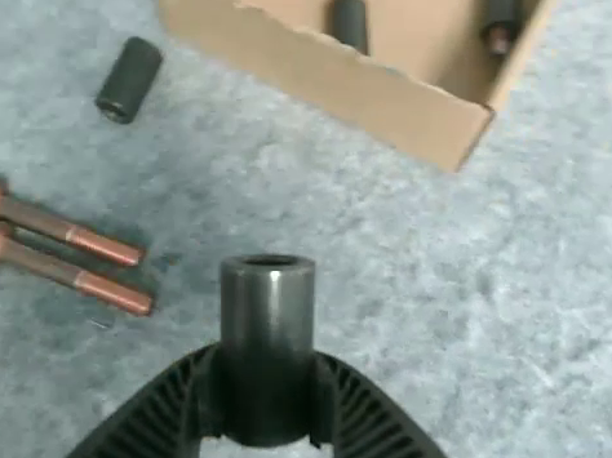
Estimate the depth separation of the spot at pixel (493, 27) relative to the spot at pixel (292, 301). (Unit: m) 0.155 m farther.
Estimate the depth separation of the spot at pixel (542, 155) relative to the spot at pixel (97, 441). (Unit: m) 0.175 m farther.
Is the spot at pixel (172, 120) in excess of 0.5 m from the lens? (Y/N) N
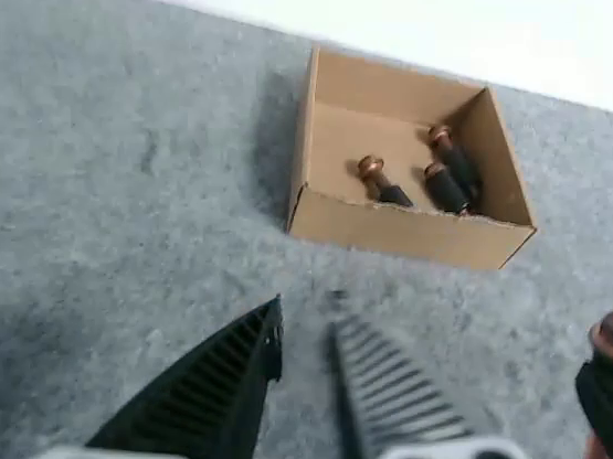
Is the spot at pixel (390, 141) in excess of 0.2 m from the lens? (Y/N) Y
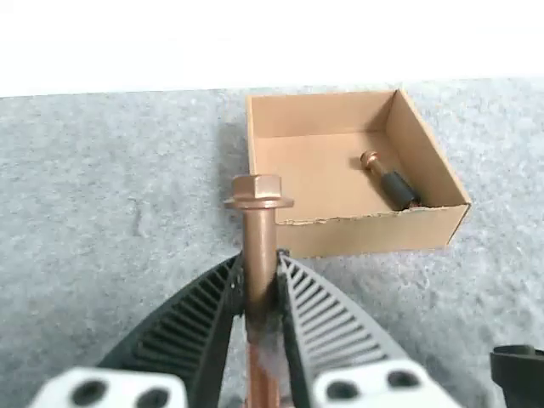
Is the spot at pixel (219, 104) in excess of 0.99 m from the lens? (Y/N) N
